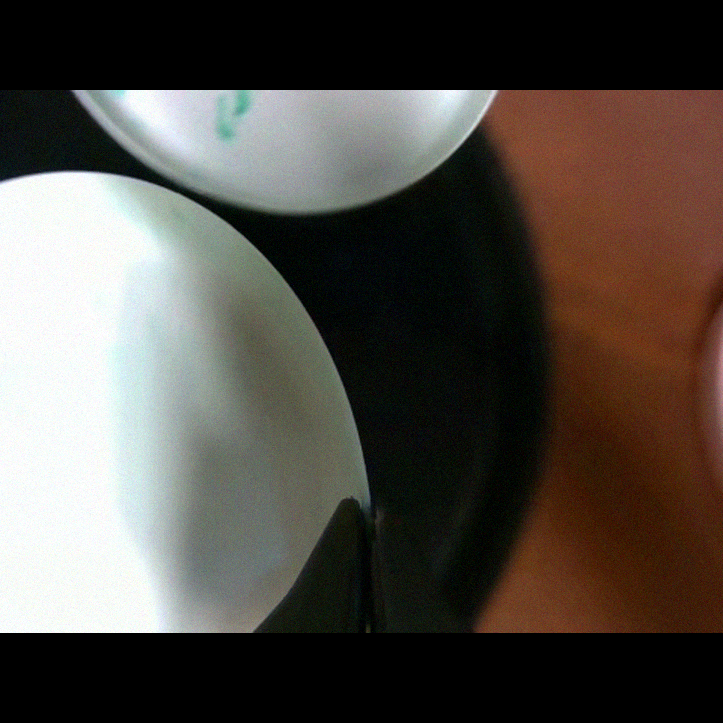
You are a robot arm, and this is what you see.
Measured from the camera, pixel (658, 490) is 24 centimeters away.
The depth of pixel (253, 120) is 21 centimeters.
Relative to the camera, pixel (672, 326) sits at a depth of 26 centimeters.
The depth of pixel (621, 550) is 23 centimeters.
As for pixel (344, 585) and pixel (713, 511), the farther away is pixel (713, 511).
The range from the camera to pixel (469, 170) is 23 centimeters.
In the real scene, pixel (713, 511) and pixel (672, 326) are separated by 10 centimeters, point to point.
